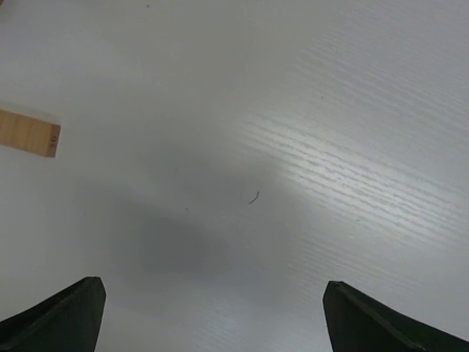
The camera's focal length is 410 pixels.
Is the wood block seen at (x=23, y=132) positioned less than 380 millimetres from the arm's fingertips? (yes/no)

yes

